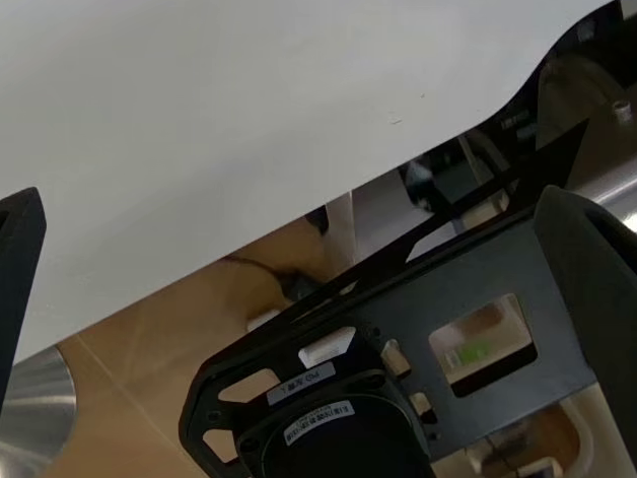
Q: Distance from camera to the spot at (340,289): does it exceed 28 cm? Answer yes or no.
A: Yes.
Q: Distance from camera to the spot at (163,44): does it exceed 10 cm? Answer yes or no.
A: Yes.
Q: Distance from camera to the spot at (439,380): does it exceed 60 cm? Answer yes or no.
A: No.
